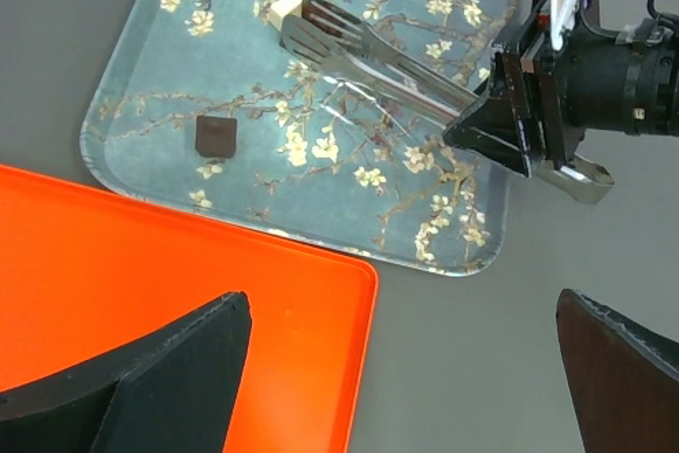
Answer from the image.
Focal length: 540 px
Input: How much jaw opening does the dark square require?
A: 0.016 meters
B: 0.026 meters
Output: B
Input: In three-dimensional space, how far apart are the orange tray at <104, 267> and the blue blossom-patterned tray at <334, 169>?
A: 0.025 meters
B: 0.089 meters
C: 0.047 meters
D: 0.169 meters
Output: D
Input: Given the orange tray at <104, 267> and the blue blossom-patterned tray at <334, 169>, return the one farther from the camera.
A: the orange tray
B: the blue blossom-patterned tray
Output: B
Input: Estimate how far from the lens the dark square is.
A: 0.369 meters
B: 0.190 meters
Output: A
